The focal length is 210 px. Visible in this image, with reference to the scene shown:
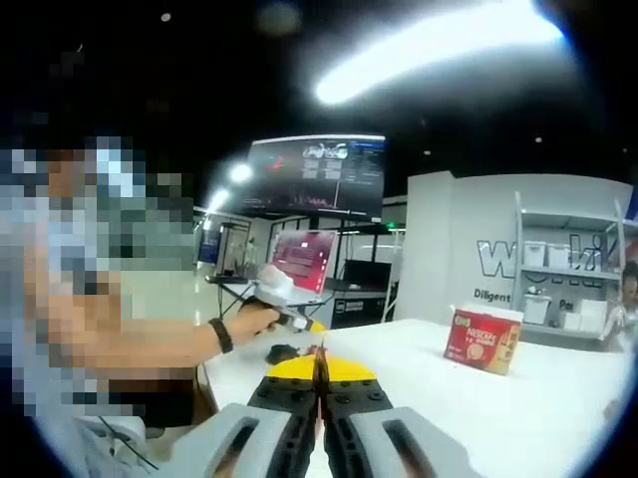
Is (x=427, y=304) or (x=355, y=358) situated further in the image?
(x=427, y=304)

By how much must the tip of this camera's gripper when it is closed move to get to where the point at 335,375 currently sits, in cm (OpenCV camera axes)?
(-0.5, -0.2, -4.3)

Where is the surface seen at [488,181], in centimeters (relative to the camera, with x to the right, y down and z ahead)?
(232.9, -105.7, 208.5)

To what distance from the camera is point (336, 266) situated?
16.082ft

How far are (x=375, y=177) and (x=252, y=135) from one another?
254.9 centimetres

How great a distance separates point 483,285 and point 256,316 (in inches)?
110.07

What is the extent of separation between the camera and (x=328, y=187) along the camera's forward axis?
745mm

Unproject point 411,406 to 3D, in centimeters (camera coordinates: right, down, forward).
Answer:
(17.5, 28.7, 30.4)

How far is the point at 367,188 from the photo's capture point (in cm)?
70.4

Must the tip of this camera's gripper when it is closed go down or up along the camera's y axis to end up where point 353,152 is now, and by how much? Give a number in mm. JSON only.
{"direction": "up", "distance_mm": 452}

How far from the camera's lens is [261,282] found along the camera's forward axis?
1.180ft

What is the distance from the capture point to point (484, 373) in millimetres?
400

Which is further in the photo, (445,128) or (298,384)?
(445,128)

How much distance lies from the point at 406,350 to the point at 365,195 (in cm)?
55.6

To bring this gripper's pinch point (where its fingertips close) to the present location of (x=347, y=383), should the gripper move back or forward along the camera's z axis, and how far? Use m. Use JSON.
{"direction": "back", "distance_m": 0.051}

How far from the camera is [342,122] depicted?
82.05 inches

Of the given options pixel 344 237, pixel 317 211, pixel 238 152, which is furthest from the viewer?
pixel 344 237

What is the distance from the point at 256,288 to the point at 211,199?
190.86 inches

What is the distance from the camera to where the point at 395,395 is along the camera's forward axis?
1.143 ft

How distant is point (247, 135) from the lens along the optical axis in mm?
2479

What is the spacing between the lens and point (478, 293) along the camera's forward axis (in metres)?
2.13

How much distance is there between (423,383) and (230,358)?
0.46 meters

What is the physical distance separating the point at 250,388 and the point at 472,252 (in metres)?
2.89

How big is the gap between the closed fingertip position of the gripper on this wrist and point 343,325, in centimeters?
242.9

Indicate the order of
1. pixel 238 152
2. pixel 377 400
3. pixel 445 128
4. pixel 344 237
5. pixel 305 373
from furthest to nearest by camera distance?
pixel 344 237
pixel 238 152
pixel 445 128
pixel 305 373
pixel 377 400

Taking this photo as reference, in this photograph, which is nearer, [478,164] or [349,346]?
[349,346]

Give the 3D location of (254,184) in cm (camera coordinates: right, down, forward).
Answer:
(-28.3, -31.6, 84.1)
